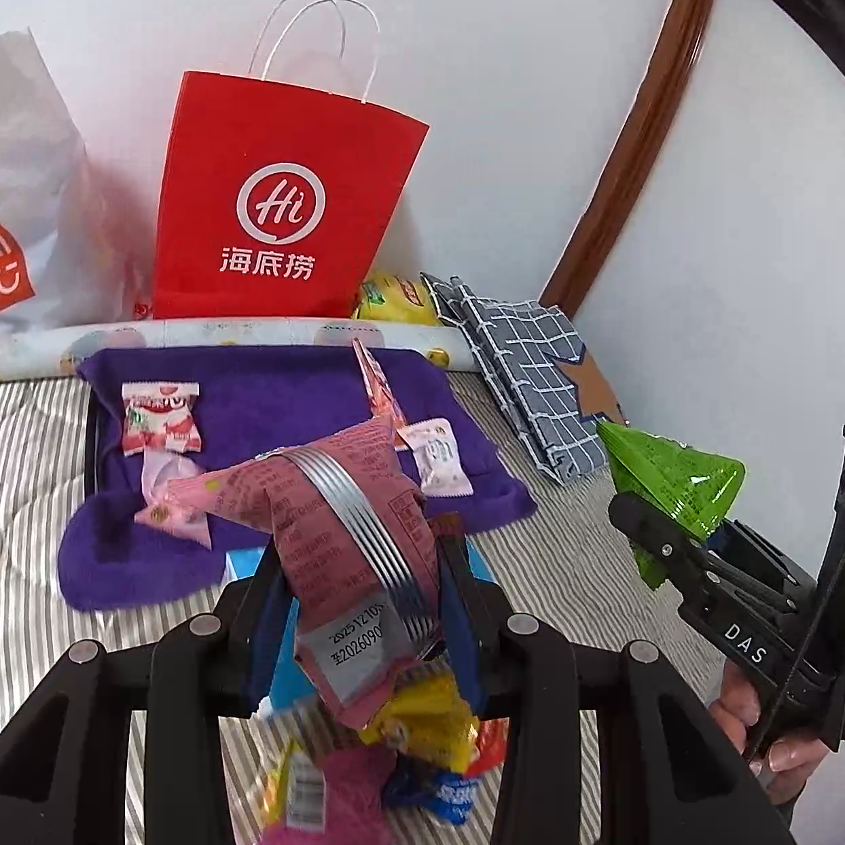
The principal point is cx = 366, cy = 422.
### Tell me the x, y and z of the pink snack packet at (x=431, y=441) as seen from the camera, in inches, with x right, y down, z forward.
(2.4, 0.0, 14.4)

